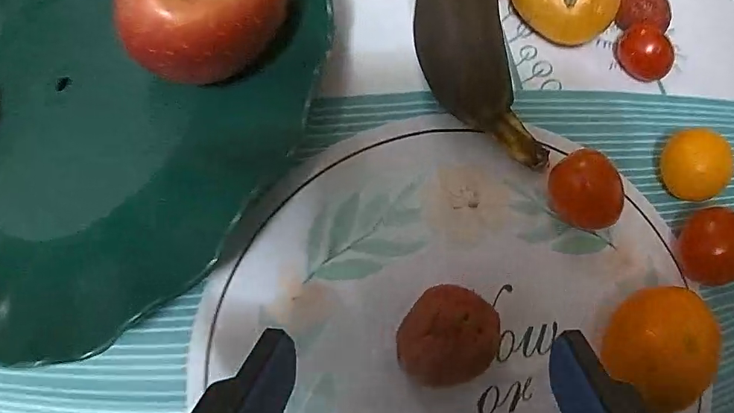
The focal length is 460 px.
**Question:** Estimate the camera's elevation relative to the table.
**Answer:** It's 15.4 centimetres up.

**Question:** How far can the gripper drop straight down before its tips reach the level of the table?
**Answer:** The tips are 2.1 centimetres up.

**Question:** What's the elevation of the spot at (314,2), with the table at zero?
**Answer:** It's 2.4 centimetres up.

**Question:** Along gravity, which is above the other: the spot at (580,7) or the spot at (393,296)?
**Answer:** The spot at (580,7) is higher.

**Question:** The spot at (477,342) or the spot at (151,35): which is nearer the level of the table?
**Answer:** The spot at (477,342) is lower.

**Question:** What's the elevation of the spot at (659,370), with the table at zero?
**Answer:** It's 3.2 centimetres up.

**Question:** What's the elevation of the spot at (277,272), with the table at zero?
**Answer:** It's 0.0 centimetres up.

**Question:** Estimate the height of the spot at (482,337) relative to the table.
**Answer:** It's 2.4 centimetres up.

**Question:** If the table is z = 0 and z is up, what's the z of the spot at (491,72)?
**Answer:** Its height is 2.3 centimetres.

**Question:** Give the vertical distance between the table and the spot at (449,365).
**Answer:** Its height is 2.4 centimetres.

